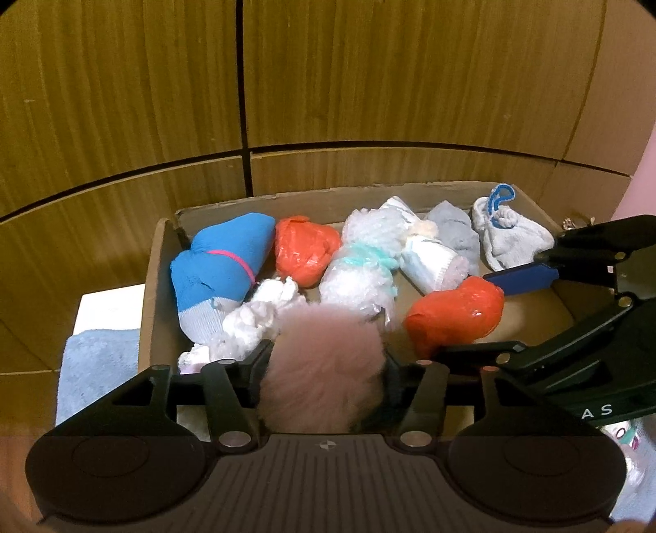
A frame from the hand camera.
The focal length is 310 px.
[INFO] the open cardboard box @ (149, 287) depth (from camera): 14.5 centimeters
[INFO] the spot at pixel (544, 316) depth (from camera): 19.7 centimeters
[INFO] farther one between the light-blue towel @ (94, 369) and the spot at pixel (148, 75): the light-blue towel @ (94, 369)
